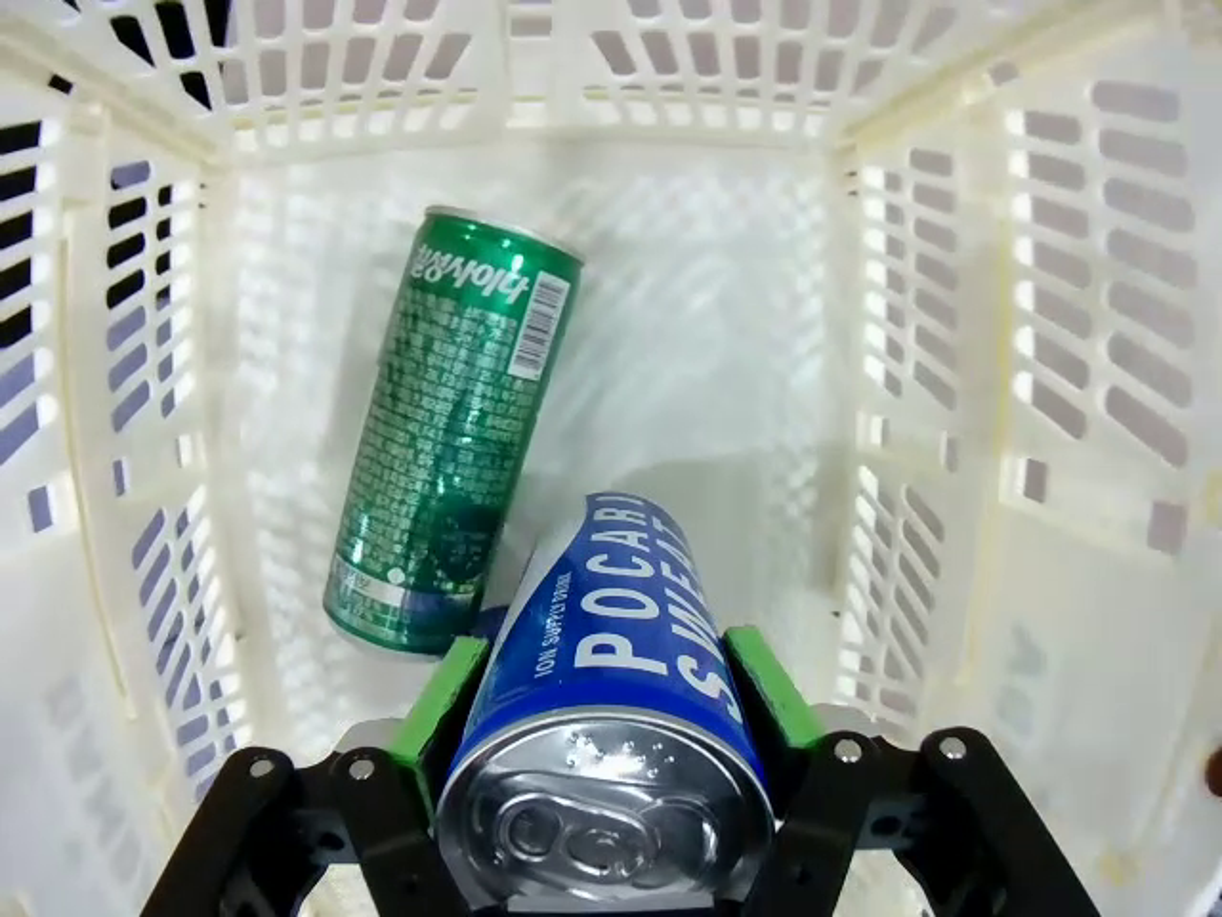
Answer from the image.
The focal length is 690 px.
Q: What's the green can's width in cm? A rough figure will do. Leave out the unit.
A: 5
Q: Out of the green can and the basket, which is closer in?
A: green can
Q: Next, the distance between the basket at (898,335) and the green can at (489,287). (in cm) A rough figure will do. Leave out the unit.
A: 13
